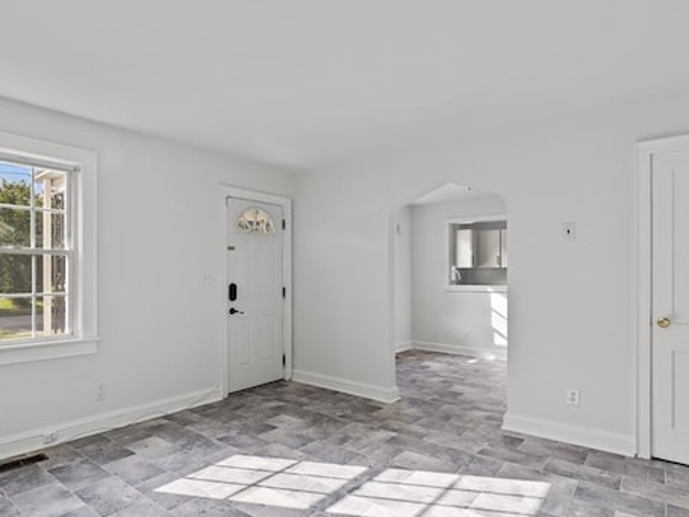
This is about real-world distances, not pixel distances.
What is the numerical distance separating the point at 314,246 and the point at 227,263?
3.55ft

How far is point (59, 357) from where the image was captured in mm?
3454

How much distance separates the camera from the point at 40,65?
8.90 feet

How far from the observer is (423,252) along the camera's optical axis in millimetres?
8178

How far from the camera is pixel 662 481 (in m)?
3.07

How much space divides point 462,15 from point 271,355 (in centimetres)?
410

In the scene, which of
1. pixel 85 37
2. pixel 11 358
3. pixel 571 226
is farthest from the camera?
pixel 571 226

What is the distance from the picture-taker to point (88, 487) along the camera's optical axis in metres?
2.71

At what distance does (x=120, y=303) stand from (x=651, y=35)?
405cm

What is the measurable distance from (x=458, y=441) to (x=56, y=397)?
3.15m

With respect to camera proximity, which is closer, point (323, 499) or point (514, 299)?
point (323, 499)

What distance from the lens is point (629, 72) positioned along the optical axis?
122 inches

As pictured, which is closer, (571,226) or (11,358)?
(11,358)

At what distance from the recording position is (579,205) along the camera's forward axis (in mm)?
3792

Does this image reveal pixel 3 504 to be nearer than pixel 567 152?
Yes

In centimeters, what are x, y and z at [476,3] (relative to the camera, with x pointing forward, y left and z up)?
(228, -60, 118)

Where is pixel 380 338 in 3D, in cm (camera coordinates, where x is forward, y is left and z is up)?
(493, -37, -85)

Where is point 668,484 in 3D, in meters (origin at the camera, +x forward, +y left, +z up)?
(3.02, -2.00, -1.41)

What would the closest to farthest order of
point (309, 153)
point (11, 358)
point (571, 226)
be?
point (11, 358) → point (571, 226) → point (309, 153)

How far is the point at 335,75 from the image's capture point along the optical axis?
9.83ft

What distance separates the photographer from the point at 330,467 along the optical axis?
3134 mm

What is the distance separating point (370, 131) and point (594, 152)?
1745 mm

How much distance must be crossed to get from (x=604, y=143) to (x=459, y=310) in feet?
14.4
